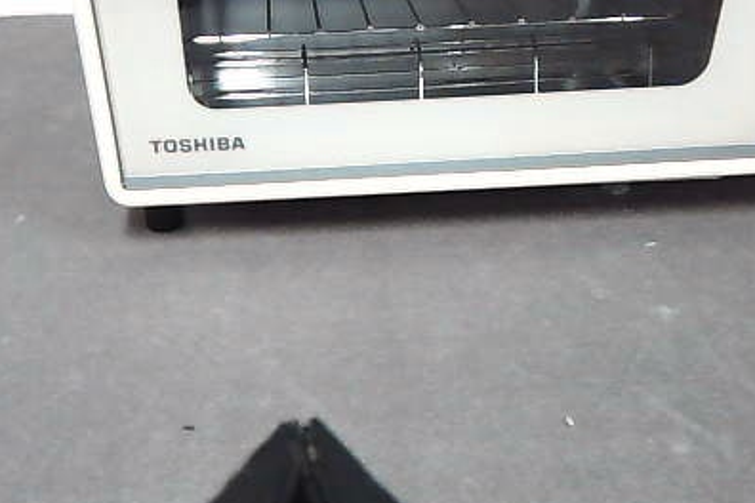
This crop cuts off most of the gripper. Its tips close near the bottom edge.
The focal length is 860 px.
Question: Looking at the image, how far left or right of the fingertips is the oven seen at (x=414, y=58), in centimeters?
Answer: right by 4.7 cm

Question: vertical offset of the oven seen at (x=414, y=58) from the tool axis in the gripper frame, in centimeters?
Answer: up by 2.8 cm

Question: What's the along-axis gap between the gripper tips and the oven seen at (x=414, y=58), in centimeters?
Answer: 27.0 cm

